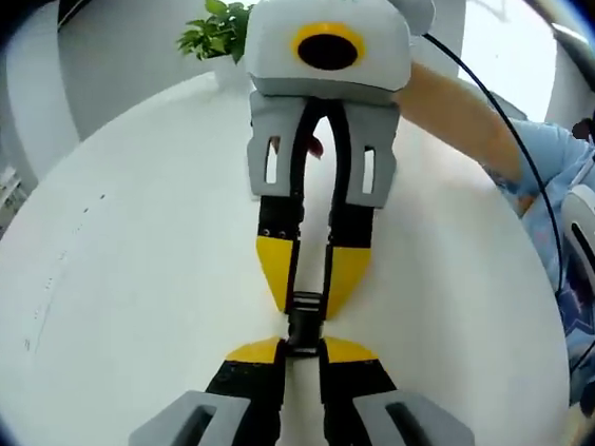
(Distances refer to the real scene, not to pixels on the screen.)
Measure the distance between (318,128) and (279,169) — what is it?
251 mm

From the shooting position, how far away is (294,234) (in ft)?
0.415

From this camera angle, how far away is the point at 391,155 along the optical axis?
4.53 inches

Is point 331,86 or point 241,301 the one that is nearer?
point 331,86

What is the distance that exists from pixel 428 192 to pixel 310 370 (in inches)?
8.66

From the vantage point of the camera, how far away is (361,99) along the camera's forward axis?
0.103 meters

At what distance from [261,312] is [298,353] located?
0.116 ft

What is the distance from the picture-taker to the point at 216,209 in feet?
0.649

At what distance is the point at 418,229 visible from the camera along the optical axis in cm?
18.3

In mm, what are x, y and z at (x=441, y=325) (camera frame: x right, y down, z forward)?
(100, 69, 119)

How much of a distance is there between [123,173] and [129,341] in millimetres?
269

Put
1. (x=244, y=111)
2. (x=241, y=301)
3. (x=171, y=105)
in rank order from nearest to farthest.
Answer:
(x=241, y=301)
(x=244, y=111)
(x=171, y=105)

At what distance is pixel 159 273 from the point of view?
0.481 feet

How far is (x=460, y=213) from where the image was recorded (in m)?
0.201

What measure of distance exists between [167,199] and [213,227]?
3.10 inches

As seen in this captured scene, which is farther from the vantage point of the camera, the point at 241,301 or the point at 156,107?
the point at 156,107

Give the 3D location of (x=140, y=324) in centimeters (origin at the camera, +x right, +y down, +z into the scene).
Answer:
(-10.9, 6.9, 11.6)

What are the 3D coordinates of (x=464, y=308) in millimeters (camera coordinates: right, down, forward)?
(127, 62, 126)

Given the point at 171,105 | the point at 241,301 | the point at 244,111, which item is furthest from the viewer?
the point at 171,105

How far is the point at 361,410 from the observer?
47 millimetres

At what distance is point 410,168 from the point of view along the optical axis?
0.259 meters

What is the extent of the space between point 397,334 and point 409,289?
0.120 feet

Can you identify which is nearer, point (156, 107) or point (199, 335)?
point (199, 335)
